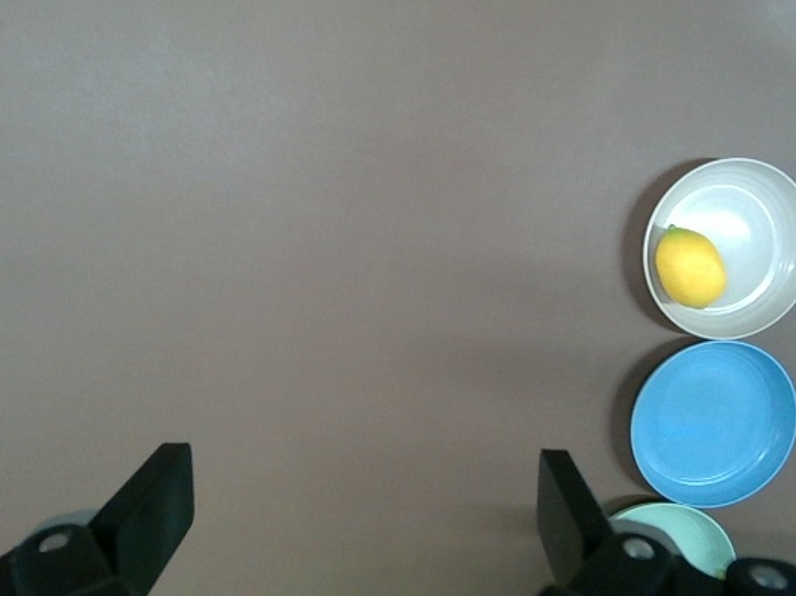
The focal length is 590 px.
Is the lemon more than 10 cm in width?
no
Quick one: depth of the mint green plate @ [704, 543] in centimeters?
68.2 cm.
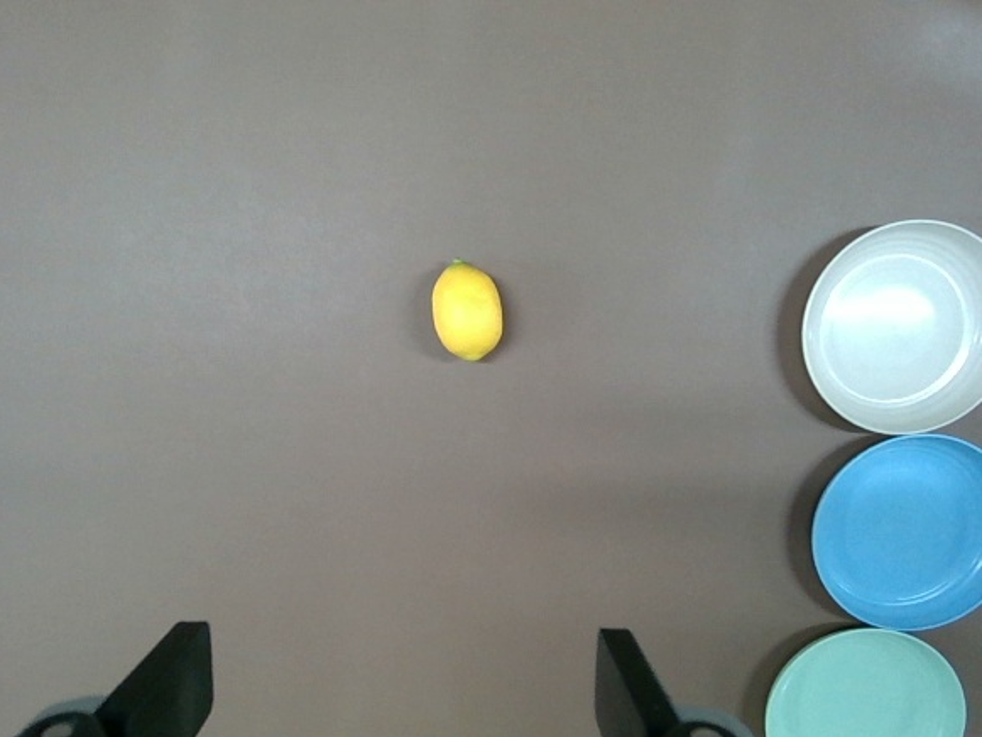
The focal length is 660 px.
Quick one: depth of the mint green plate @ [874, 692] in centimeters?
66.1 cm.
